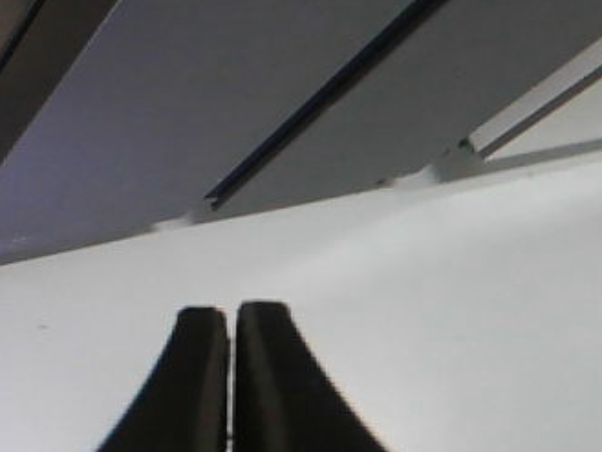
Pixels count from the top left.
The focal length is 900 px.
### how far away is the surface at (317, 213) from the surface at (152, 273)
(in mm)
330 millimetres

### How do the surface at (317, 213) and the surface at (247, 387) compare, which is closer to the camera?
the surface at (247, 387)

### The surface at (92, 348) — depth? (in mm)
1154 millimetres

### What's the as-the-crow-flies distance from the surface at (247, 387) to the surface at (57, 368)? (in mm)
1072 millimetres

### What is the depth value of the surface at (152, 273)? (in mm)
1242 millimetres

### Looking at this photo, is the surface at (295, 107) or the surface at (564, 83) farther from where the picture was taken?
the surface at (564, 83)

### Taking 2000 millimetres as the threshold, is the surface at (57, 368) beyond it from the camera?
no

